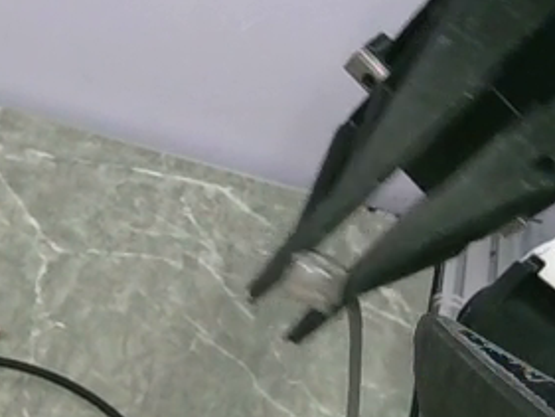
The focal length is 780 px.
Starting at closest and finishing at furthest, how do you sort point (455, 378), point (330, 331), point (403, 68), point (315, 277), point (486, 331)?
point (455, 378) → point (315, 277) → point (403, 68) → point (486, 331) → point (330, 331)

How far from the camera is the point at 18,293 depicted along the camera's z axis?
61.7cm

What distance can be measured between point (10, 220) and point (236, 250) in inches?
8.10

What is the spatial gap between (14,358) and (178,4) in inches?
14.95

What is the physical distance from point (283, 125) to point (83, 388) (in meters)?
0.368

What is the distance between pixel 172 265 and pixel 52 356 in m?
0.141

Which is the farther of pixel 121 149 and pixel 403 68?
pixel 121 149

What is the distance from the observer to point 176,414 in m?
0.552

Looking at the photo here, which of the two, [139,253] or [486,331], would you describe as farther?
[139,253]

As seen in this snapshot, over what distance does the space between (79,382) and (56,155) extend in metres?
0.293

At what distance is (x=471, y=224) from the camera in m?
0.211

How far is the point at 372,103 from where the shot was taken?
24.4cm

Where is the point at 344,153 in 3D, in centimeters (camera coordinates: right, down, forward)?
(2.1, -1.8, 25.1)

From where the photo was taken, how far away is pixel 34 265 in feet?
2.115

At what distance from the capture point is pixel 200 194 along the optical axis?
75.9cm

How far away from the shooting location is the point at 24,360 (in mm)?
565

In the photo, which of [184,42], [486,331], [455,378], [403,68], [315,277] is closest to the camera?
[455,378]

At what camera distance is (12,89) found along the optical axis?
2.835 feet

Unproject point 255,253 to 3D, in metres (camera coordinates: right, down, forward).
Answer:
(-0.020, 0.042, 0.705)

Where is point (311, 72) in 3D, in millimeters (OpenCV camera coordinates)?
(32, -133, 768)

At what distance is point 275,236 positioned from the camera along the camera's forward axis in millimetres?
728

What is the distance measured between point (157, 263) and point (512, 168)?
50.1cm

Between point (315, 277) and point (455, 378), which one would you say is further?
point (315, 277)
